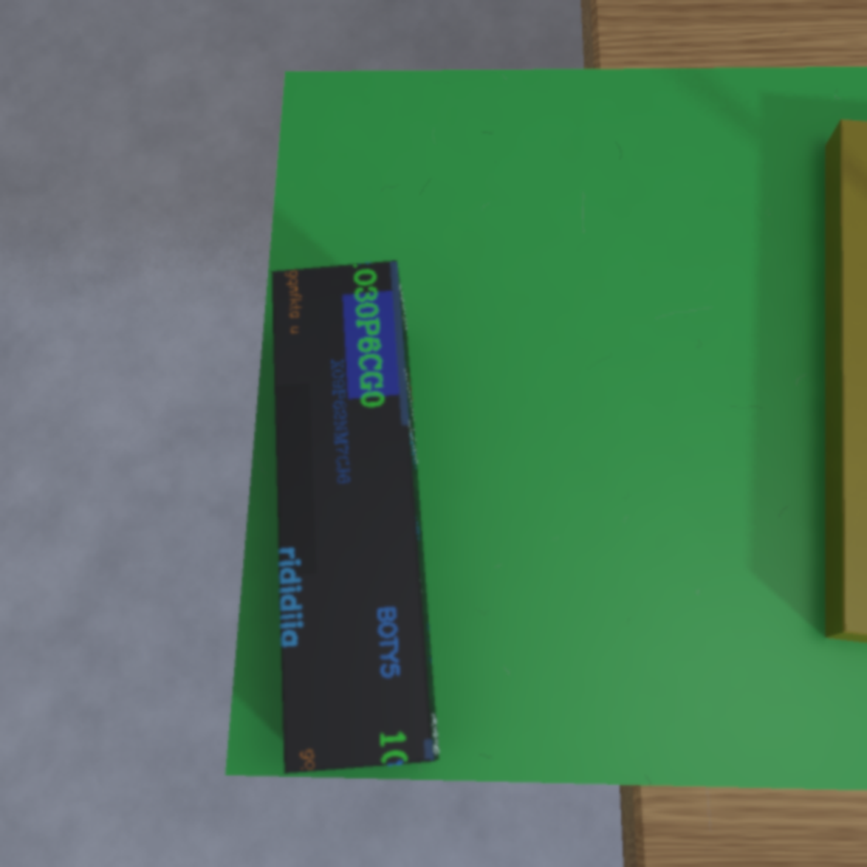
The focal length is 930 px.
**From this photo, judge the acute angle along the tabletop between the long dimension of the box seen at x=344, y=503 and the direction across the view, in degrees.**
86°.

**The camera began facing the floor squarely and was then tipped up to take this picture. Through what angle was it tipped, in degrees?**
18°.

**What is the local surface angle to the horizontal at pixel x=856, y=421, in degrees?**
0°.

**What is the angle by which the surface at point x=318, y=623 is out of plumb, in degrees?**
90°.

